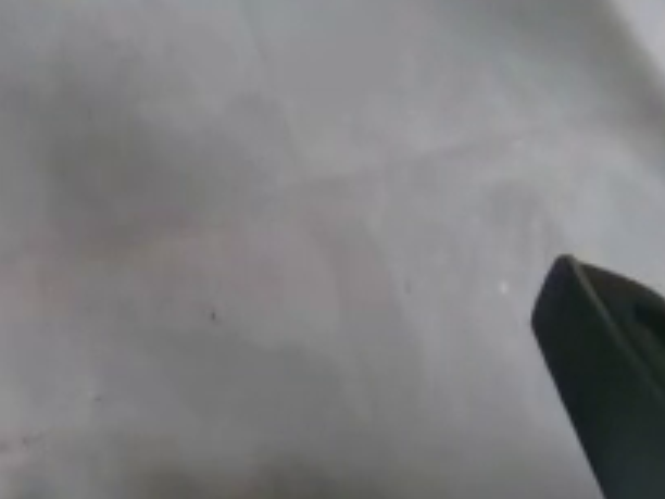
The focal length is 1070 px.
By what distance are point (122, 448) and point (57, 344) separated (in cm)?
8.5

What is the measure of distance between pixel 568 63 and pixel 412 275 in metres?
0.214

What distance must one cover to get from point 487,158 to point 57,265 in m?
0.334

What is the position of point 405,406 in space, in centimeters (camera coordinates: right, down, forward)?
(4.9, 11.2, 78.0)

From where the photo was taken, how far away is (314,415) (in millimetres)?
757

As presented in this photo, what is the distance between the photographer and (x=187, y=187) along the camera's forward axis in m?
0.775

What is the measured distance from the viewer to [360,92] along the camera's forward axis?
83.4 centimetres

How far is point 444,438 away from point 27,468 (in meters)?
0.295

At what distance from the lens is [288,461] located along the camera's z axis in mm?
742

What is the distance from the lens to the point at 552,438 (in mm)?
803

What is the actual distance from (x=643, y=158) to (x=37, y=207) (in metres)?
0.461

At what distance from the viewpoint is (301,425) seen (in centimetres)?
75.3

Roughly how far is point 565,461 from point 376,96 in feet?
0.977

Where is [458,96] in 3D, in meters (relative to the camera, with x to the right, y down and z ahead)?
(0.088, -0.113, 0.857)

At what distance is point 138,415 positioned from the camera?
0.719m

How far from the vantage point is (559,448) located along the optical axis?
2.630 feet

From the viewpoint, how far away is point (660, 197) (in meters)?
0.886

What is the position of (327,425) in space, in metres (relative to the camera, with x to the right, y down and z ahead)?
(-0.005, 0.124, 0.758)
